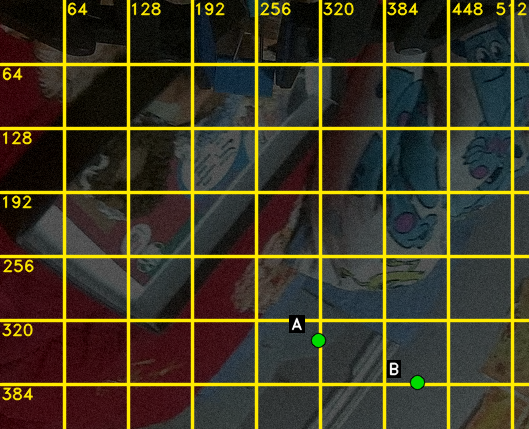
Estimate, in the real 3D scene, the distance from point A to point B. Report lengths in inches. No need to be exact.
~15 inches
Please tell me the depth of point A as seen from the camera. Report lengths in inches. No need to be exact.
~50 inches
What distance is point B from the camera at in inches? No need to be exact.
~46 inches
